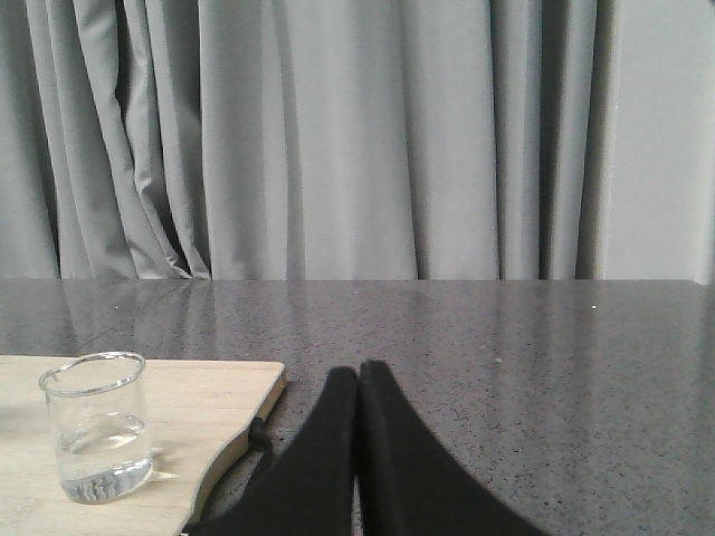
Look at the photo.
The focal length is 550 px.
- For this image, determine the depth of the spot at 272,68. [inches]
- approx. 29.6 inches
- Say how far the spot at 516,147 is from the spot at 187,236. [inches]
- approx. 18.0 inches
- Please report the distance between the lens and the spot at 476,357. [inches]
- approx. 19.0 inches
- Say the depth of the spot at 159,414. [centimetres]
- approx. 35.8 centimetres
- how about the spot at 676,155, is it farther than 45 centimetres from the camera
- yep
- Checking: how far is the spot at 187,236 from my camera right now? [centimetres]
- approx. 76.2 centimetres
